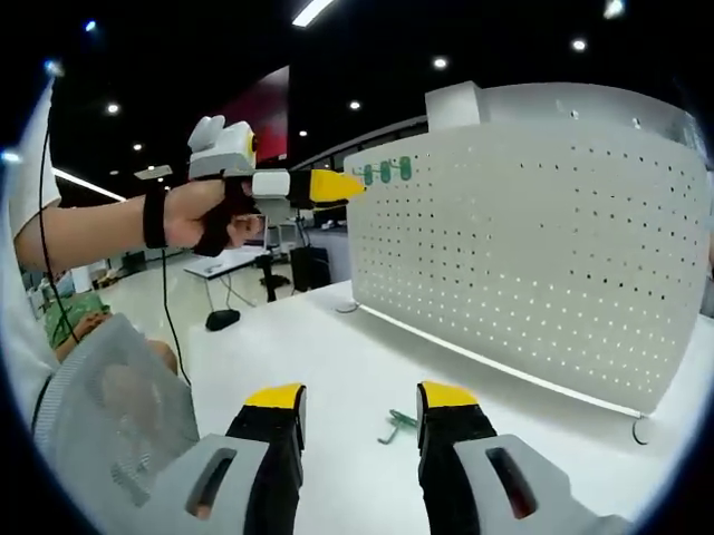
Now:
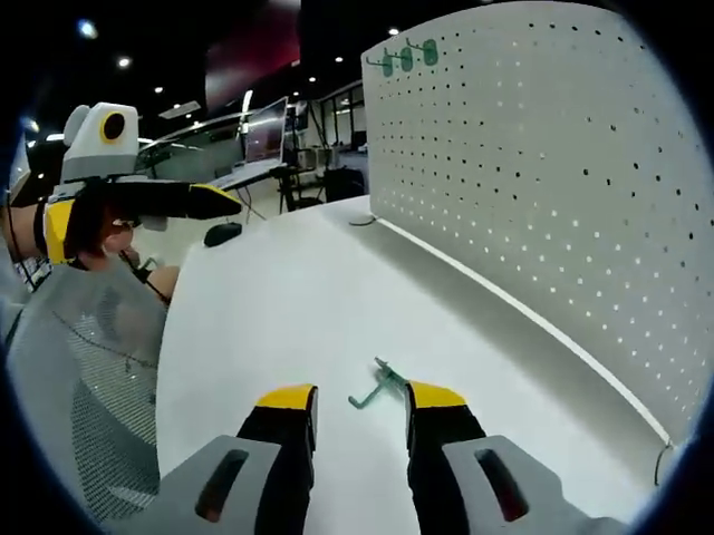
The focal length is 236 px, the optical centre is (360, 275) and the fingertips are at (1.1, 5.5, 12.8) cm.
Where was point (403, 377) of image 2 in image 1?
[411, 420]
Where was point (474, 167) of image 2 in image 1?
[442, 263]
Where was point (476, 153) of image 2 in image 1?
[444, 252]
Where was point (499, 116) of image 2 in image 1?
[461, 223]
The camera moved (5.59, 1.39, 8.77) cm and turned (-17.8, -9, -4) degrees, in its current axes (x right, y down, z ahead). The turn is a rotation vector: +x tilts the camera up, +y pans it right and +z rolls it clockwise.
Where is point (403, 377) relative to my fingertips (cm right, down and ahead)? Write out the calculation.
In image 1: (411, 420)
Lens distortion: too large to triangulate
Estimated depth: about 18.8 cm
Right of the camera: about 3.7 cm
Down from the camera: about 8.8 cm
From the fingertips = (right, down, depth) - fingertips = (3.7, 8.8, 18.8) - (1.1, 5.5, 12.8) = (2.6, 3.3, 6.0) cm
Is that point where the fingertips would close? no
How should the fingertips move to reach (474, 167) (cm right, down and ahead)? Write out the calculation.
In image 1: (442, 263)
Lens distortion: too large to triangulate
Estimated depth: about 23.8 cm
Right of the camera: about 13.7 cm
Down from the camera: about -13.0 cm
From the fingertips = (right, down, depth) - fingertips = (13.7, -13.0, 23.8) - (1.1, 5.5, 12.8) = (12.6, -18.5, 11.0) cm
Is that point where the fingertips would close? no
